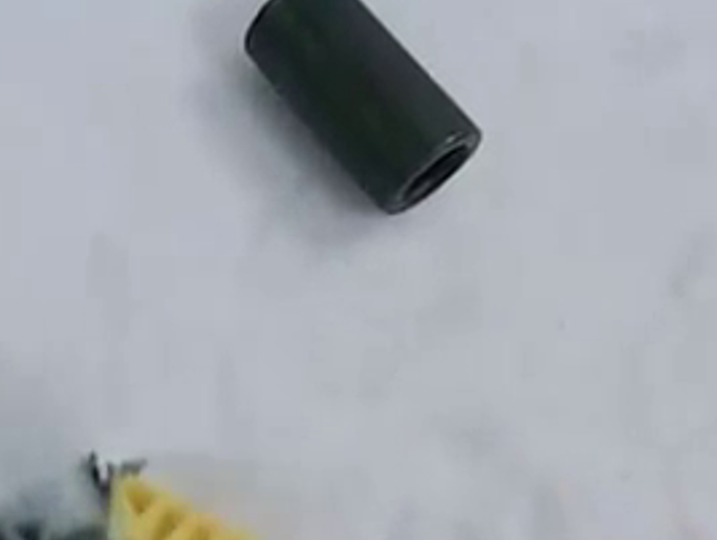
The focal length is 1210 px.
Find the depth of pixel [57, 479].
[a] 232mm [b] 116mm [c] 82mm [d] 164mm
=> [d]
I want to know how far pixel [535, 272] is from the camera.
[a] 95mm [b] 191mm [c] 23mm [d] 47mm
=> [b]
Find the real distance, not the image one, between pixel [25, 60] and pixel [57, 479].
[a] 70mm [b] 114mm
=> [a]
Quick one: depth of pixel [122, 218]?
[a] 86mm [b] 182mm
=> [b]
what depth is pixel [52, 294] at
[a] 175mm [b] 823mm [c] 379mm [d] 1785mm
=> [a]
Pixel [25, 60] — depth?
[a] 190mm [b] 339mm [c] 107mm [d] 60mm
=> [a]
